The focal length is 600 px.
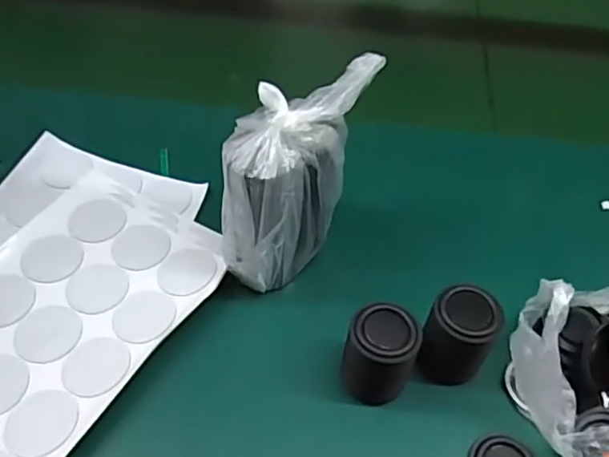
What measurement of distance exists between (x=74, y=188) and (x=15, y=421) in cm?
17.4

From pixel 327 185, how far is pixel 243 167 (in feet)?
0.188

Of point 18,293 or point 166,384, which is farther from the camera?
point 18,293

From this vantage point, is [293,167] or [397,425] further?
[397,425]

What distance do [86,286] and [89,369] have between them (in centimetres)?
6.2

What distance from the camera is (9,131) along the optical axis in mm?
496

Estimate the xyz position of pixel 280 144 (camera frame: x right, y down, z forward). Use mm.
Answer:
(-13, -46, 329)

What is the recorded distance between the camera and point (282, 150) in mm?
329

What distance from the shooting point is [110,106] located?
1.792ft

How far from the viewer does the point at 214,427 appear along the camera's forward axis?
13.56 inches

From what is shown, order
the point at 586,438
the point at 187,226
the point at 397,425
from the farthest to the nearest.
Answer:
the point at 187,226
the point at 397,425
the point at 586,438

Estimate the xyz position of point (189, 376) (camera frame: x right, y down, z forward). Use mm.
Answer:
(-68, 88, 354)

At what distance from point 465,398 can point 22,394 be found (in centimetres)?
26.3

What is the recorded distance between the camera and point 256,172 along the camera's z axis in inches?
12.82

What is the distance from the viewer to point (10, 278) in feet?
1.287

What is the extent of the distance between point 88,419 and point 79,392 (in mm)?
19

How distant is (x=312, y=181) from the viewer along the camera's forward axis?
13.67 inches

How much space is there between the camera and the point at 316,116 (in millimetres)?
329

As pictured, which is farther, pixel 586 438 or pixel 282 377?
pixel 282 377

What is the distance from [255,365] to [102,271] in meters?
0.123

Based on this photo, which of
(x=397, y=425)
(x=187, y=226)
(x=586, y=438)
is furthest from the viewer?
(x=187, y=226)

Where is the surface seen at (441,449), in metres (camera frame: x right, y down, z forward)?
(0.082, 0.132, 0.356)

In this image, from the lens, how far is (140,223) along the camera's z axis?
430 millimetres
